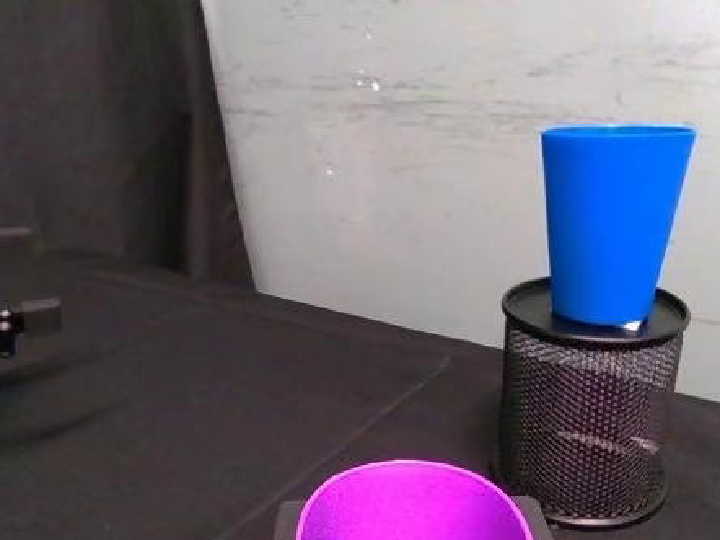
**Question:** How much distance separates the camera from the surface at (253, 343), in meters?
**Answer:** roughly 0.522 meters

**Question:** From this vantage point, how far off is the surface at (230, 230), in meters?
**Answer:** roughly 0.996 meters

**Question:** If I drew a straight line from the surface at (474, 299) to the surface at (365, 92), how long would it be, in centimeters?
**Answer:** roughly 30.2 centimeters

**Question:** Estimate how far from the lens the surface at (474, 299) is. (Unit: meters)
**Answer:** roughly 0.822 meters

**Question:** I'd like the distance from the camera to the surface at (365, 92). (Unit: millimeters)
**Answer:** roughly 847 millimeters

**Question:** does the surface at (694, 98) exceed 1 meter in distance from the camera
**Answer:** no

